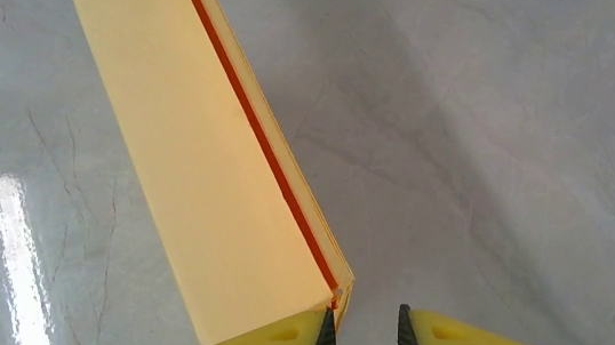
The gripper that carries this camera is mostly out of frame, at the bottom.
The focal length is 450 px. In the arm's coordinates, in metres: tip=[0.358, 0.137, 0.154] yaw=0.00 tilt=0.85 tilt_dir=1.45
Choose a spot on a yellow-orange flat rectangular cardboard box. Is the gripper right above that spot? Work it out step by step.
Yellow-orange flat rectangular cardboard box: at (196, 144)
Going straight down, the gripper lands at: (329, 343)
Error right in the picture ≈ -0.050 m
Error up in the picture ≈ 0.059 m
Picture right, in the arm's axes = (cos(yaw), sin(yaw)) = (cos(0.00), sin(0.00)) = (1.000, 0.000)
Picture up, in the arm's axes = (-sin(yaw), cos(yaw)) = (0.000, 1.000)
Move = error right × picture right + error up × picture up = -0.050 × (1.000, 0.000) + 0.059 × (0.000, 1.000) = (-0.050, 0.059) m
Target = tip + move = (0.358, 0.137) + (-0.050, 0.059) = (0.308, 0.196) m
Distance to move = √((-0.050)² + 0.059²) = 0.077 m
Lined up (within 0.02 m)? 0.077 ≥ 0.02, so no
